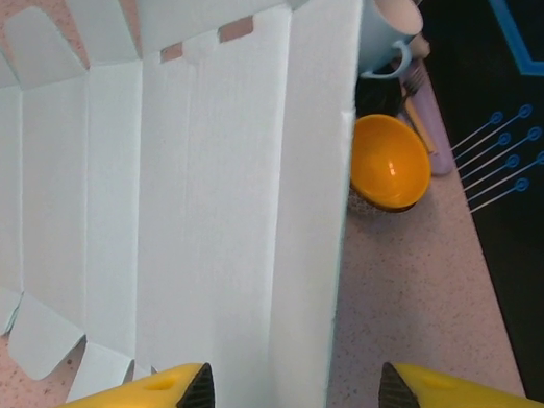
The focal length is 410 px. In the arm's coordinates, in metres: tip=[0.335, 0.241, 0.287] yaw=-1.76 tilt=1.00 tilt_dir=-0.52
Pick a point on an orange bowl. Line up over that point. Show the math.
Orange bowl: pixel (390, 167)
Where the gripper would land: (226, 398)
Gap right in the image ≈ 0.241 m
Gap up in the image ≈ 0.276 m
Image right, in the arm's axes = (cos(yaw), sin(yaw)) = (cos(-1.76), sin(-1.76)) = (-0.188, -0.982)
Image up, in the arm's axes = (-sin(yaw), cos(yaw)) = (0.982, -0.188)
Move = gap right * image right + gap up * image up = 0.241 * (-0.188, -0.982) + 0.276 * (0.982, -0.188) = (0.226, -0.289) m
New position = tip + move = (0.335, 0.241) + (0.226, -0.289) = (0.561, -0.048) m
Distance to move = sqrt(0.226^2 + (-0.289)^2) = 0.367 m
Already lined up (within 0.02 m)? 0.367 >= 0.02, so no
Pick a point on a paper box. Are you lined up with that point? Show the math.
Paper box: pixel (170, 177)
Where the gripper would land: (226, 398)
Gap right in the image ≈ -0.027 m
Gap up in the image ≈ 0.086 m
Image right, in the arm's axes = (cos(yaw), sin(yaw)) = (cos(-1.76), sin(-1.76)) = (-0.188, -0.982)
Image up, in the arm's axes = (-sin(yaw), cos(yaw)) = (0.982, -0.188)
Move = gap right * image right + gap up * image up = -0.027 * (-0.188, -0.982) + 0.086 * (0.982, -0.188) = (0.090, 0.010) m
New position = tip + move = (0.335, 0.241) + (0.090, 0.010) = (0.425, 0.251) m
Distance to move = sqrt(0.090^2 + 0.010^2) = 0.091 m
Lined up (within 0.02 m)? 0.091 >= 0.02, so no
